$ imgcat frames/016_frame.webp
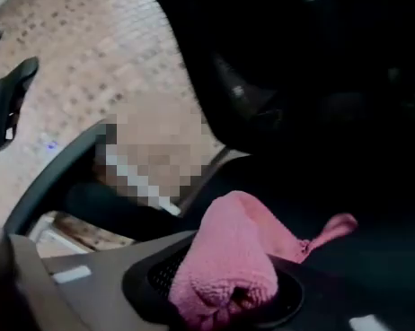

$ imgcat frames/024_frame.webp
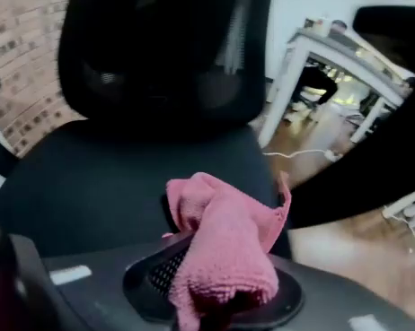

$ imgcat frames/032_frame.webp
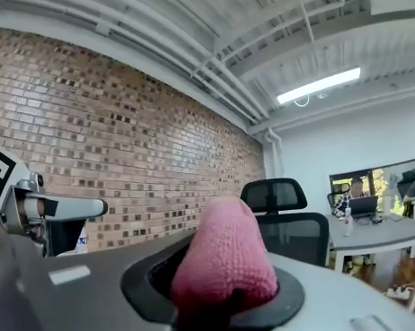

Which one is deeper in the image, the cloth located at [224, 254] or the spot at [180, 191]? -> the spot at [180, 191]
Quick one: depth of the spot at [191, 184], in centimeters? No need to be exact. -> 139 cm
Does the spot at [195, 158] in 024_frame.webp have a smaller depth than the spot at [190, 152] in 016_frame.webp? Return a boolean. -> true
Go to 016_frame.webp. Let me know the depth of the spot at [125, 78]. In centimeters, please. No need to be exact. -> 70 cm
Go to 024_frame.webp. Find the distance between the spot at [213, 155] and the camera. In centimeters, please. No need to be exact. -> 20 cm
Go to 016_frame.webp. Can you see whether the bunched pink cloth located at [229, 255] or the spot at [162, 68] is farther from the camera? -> the spot at [162, 68]
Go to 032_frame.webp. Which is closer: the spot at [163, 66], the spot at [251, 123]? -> the spot at [163, 66]
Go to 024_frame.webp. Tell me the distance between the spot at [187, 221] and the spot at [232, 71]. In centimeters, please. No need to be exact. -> 22 cm
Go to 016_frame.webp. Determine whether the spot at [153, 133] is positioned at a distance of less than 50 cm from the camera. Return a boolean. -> false
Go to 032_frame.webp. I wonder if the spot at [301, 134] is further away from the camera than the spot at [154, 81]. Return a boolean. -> true
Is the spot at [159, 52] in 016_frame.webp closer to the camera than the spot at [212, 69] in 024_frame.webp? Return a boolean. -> false
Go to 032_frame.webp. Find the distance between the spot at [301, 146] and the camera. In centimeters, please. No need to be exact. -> 237 cm
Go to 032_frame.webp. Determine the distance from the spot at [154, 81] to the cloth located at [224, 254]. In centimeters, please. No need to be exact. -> 160 cm
